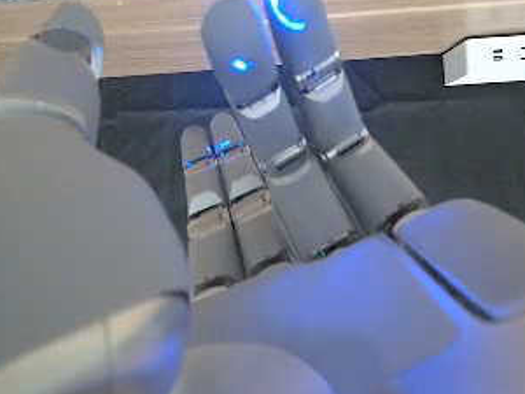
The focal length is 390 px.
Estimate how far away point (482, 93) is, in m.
0.57
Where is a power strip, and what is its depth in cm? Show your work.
Pixel: (513, 58)
Endpoints: (507, 37), (510, 81)
Size in the image = √((510 − 507)² + (81 − 37)²) = 44 px
Physical size ≈ 5.5 cm
Depth = focal length × physical size / size in the image = 390 × 5.5 / 44 = 48.8 cm
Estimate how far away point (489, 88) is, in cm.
56.7
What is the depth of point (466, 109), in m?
0.57
